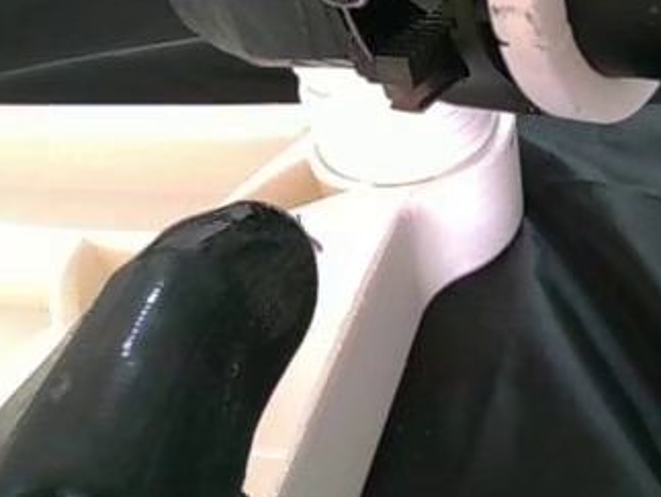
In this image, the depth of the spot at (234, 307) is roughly 8.0 centimeters.
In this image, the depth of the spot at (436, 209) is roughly 25.7 centimeters.
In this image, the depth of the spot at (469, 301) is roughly 27.4 centimeters.
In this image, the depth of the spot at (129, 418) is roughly 6.5 centimeters.
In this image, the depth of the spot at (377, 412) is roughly 23.2 centimeters.
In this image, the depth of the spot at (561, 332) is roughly 25.4 centimeters.
